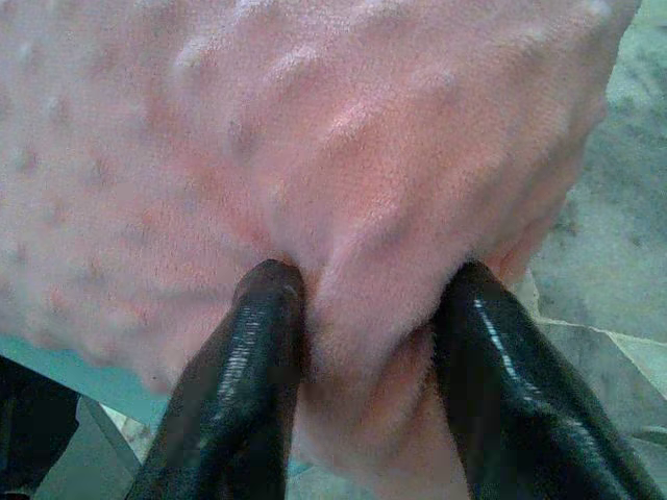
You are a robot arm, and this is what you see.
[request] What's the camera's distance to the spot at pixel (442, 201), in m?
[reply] Depth: 0.073 m.
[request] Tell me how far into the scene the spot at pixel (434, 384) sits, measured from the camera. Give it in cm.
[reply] Roughly 8.5 cm.
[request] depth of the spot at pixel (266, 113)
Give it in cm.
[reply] Depth: 8.3 cm.
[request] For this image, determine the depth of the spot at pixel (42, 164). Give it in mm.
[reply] Looks like 115 mm.
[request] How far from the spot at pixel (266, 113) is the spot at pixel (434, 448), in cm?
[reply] approx 7.8 cm
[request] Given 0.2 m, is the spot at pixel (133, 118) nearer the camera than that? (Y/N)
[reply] Y.
